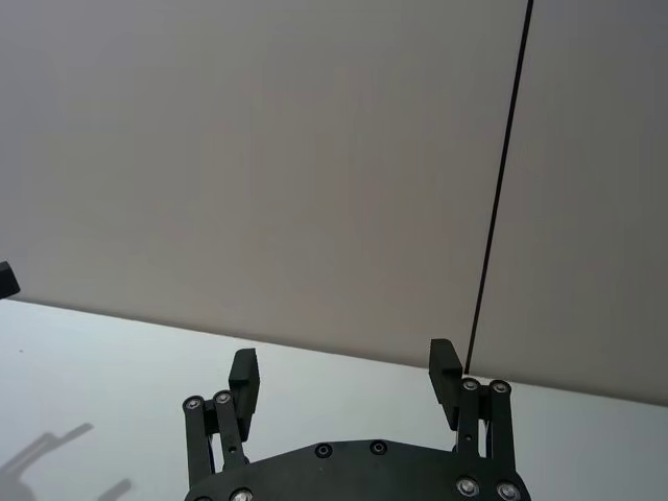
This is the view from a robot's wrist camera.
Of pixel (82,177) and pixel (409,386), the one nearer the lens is pixel (409,386).
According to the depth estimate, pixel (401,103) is 40.6 centimetres from the camera.
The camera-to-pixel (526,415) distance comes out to 41.1 centimetres.
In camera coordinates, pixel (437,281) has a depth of 45.4 centimetres.
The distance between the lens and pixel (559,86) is 37.0 centimetres.
